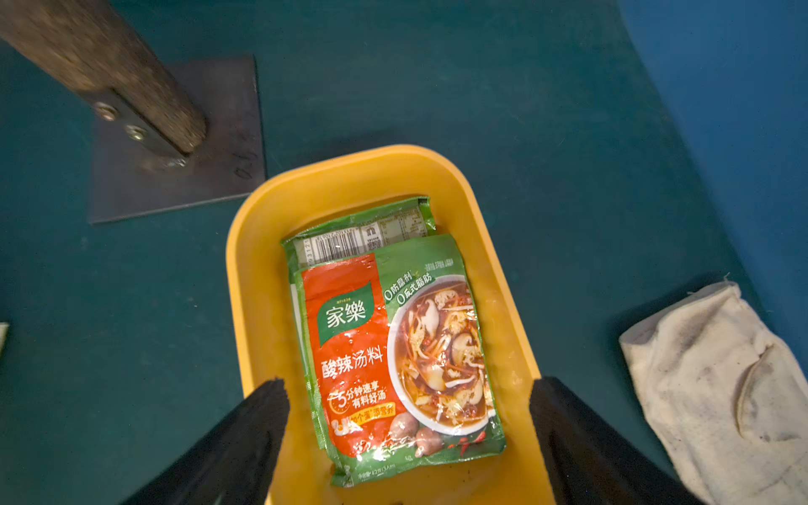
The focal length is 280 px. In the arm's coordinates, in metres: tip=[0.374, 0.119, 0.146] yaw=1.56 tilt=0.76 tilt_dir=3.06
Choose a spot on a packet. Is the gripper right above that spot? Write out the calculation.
Packet: pixel (397, 377)
Going straight down, the gripper lands at: (396, 364)
Offset right in the image: about 0.001 m
Offset up in the image: about -0.008 m
Image right, in the arm's axes = (cos(yaw), sin(yaw)) = (cos(1.56), sin(1.56)) = (0.011, 1.000)
Image up, in the arm's axes = (-sin(yaw), cos(yaw)) = (-1.000, 0.011)
Move = offset right * image right + offset up * image up = 0.001 * (0.011, 1.000) + (-0.008) * (-1.000, 0.011) = (0.008, 0.001) m
New position = tip + move = (0.374, 0.119) + (0.008, 0.001) = (0.382, 0.120) m
Length of the move = sqrt(0.008^2 + 0.001^2) = 0.008 m
Lined up (within 0.02 m)? 0.008 < 0.02, so yes
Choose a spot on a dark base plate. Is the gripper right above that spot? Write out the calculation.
Dark base plate: pixel (136, 186)
Going straight down, the gripper lands at: (396, 364)
Offset right in the image: about -0.228 m
Offset up in the image: about 0.131 m
Image right, in the arm's axes = (cos(yaw), sin(yaw)) = (cos(1.56), sin(1.56)) = (0.011, 1.000)
Image up, in the arm's axes = (-sin(yaw), cos(yaw)) = (-1.000, 0.011)
Move = offset right * image right + offset up * image up = -0.228 * (0.011, 1.000) + 0.131 * (-1.000, 0.011) = (-0.134, -0.227) m
New position = tip + move = (0.374, 0.119) + (-0.134, -0.227) = (0.240, -0.108) m
Length of the move = sqrt((-0.134)^2 + (-0.227)^2) = 0.264 m
Lined up (within 0.02 m)? 0.264 >= 0.02, so no
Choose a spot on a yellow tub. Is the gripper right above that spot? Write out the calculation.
Yellow tub: pixel (312, 193)
Going straight down, the gripper lands at: (396, 364)
Offset right in the image: about -0.062 m
Offset up in the image: about 0.109 m
Image right, in the arm's axes = (cos(yaw), sin(yaw)) = (cos(1.56), sin(1.56)) = (0.011, 1.000)
Image up, in the arm's axes = (-sin(yaw), cos(yaw)) = (-1.000, 0.011)
Move = offset right * image right + offset up * image up = -0.062 * (0.011, 1.000) + 0.109 * (-1.000, 0.011) = (-0.110, -0.061) m
New position = tip + move = (0.374, 0.119) + (-0.110, -0.061) = (0.264, 0.058) m
Length of the move = sqrt((-0.110)^2 + (-0.061)^2) = 0.126 m
Lined up (within 0.02 m)? 0.126 >= 0.02, so no
